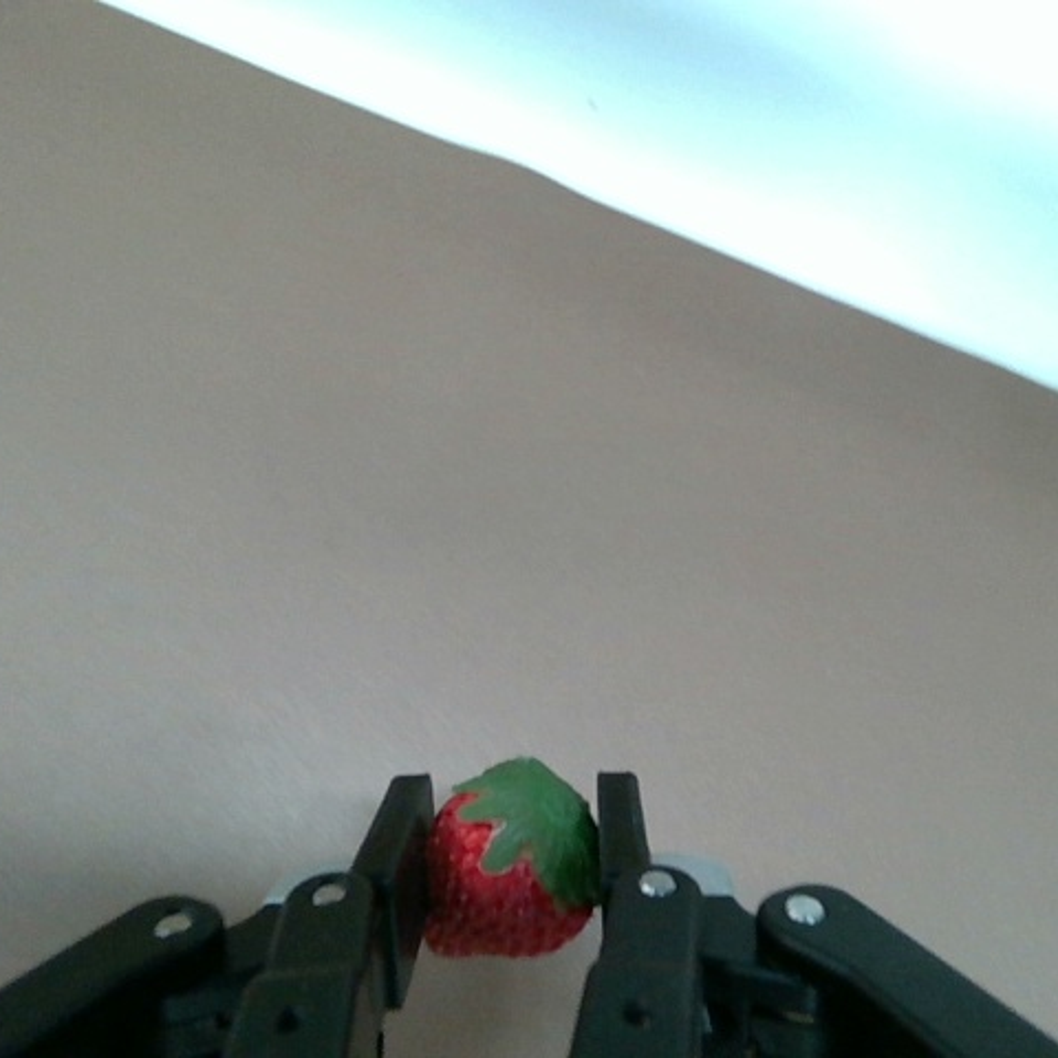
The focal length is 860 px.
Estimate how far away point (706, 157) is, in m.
0.306
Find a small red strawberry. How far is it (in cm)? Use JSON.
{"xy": [488, 898], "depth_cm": 13.3}
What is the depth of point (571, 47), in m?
0.301
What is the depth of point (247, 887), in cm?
18.8
